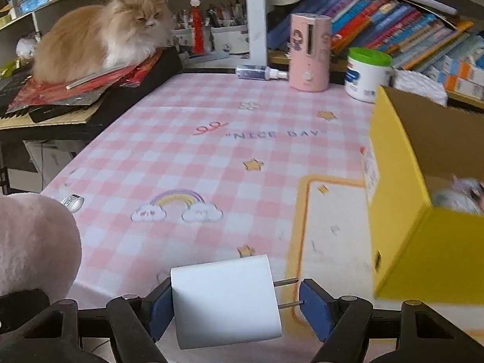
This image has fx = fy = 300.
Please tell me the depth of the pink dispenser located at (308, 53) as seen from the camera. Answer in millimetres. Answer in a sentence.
The range from the camera to the pink dispenser located at (308, 53) is 502 millimetres.

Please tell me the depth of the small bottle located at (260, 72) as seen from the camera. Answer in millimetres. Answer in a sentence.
The range from the camera to the small bottle located at (260, 72) is 599 millimetres.

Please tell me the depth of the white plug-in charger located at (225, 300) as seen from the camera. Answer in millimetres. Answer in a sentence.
The range from the camera to the white plug-in charger located at (225, 300) is 124 millimetres.

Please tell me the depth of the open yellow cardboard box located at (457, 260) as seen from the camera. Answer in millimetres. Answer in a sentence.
The range from the camera to the open yellow cardboard box located at (457, 260) is 177 millimetres.

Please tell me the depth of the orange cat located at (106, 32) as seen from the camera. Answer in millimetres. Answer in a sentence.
The range from the camera to the orange cat located at (106, 32) is 530 millimetres.

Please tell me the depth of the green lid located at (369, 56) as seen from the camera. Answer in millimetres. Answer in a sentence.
The range from the camera to the green lid located at (369, 56) is 473 millimetres.

